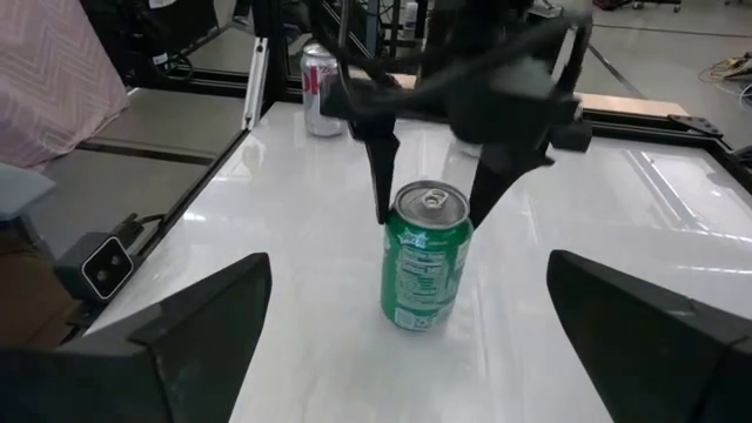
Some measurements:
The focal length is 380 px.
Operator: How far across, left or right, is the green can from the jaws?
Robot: 2.6 cm right
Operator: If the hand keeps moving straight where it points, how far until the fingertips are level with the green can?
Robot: Approx. 14.7 cm
